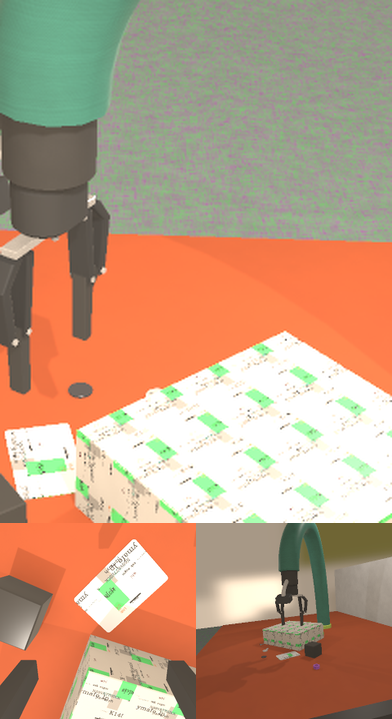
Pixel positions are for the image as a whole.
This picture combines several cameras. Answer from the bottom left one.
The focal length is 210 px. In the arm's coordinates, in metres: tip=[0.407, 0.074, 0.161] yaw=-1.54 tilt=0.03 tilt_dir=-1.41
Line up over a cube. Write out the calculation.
Cube: at (12, 611)
Going straight down, the gripper lands at: (98, 609)
Error right in the picture: about -0.073 m
Error up in the picture: about 0.012 m
Picture right, in the arm's axes = (cos(yaw), sin(yaw)) = (cos(-1.54), sin(-1.54)) = (0.031, -1.000)
Picture up, in the arm's axes = (-sin(yaw), cos(yaw)) = (1.000, 0.031)
Move = error right * picture right + error up * picture up = -0.073 * (0.031, -1.000) + 0.012 * (1.000, 0.031) = (0.010, 0.073) m
New position = tip + move = (0.407, 0.074) + (0.010, 0.073) = (0.417, 0.147) m
Length of the move = sqrt(0.010^2 + 0.073^2) = 0.074 m
Lined up before the move (within 0.02 m)? 0.074 >= 0.02, so no
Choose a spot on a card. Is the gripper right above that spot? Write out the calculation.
Card: at (121, 587)
Going straight down, the gripper lands at: (98, 609)
Error right in the picture: about 0.024 m
Error up in the picture: about 0.024 m
Picture right, in the arm's axes = (cos(yaw), sin(yaw)) = (cos(-1.54), sin(-1.54)) = (0.031, -1.000)
Picture up, in the arm's axes = (-sin(yaw), cos(yaw)) = (1.000, 0.031)
Move = error right * picture right + error up * picture up = 0.024 * (0.031, -1.000) + 0.024 * (1.000, 0.031) = (0.025, -0.023) m
New position = tip + move = (0.407, 0.074) + (0.025, -0.023) = (0.432, 0.051) m
Length of the move = sqrt(0.025^2 + (-0.023)^2) = 0.034 m
Lined up (within 0.02 m)? 0.034 >= 0.02, so no
